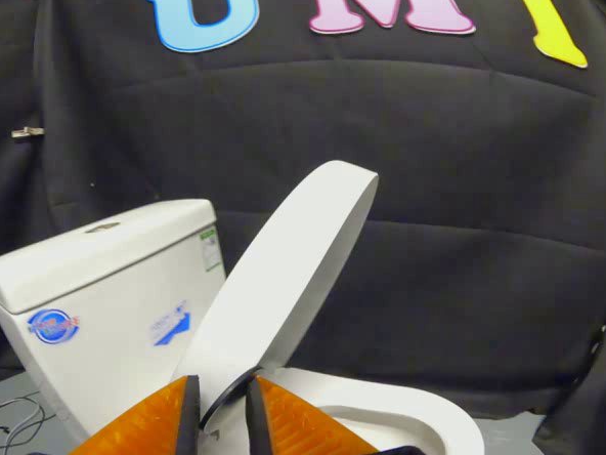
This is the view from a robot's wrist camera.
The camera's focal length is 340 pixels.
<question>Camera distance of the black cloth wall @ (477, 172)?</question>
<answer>That's 54.5 centimeters.</answer>
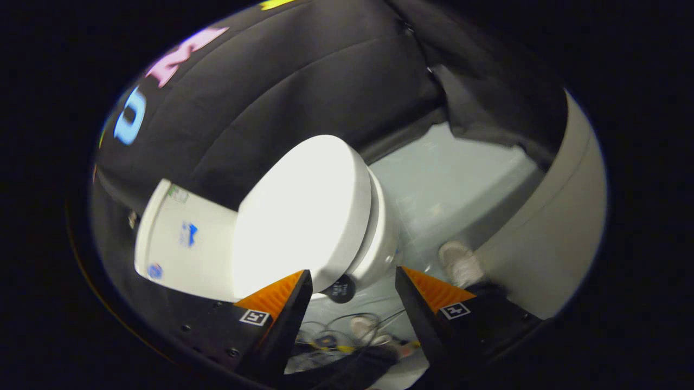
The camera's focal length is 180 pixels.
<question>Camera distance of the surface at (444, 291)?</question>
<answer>That's 9.1 centimeters.</answer>
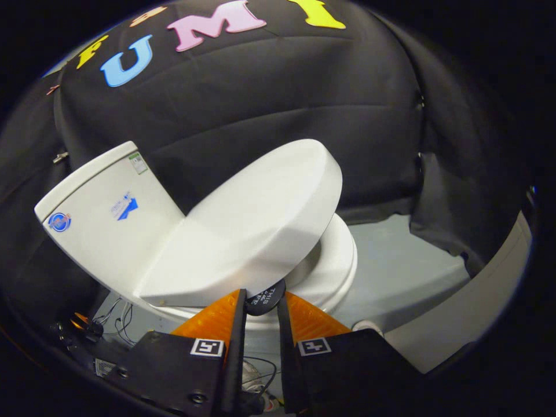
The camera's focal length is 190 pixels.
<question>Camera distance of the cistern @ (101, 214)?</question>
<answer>That's 24.5 centimeters.</answer>
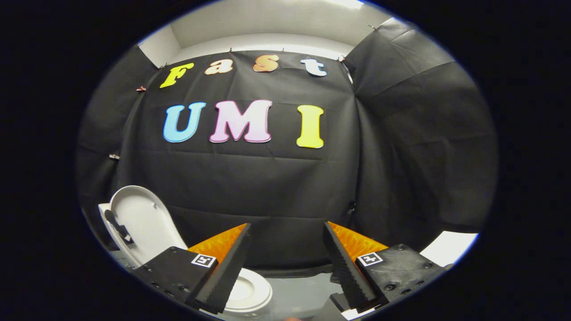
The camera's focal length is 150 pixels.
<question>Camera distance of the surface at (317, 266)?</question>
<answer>That's 68.5 centimeters.</answer>
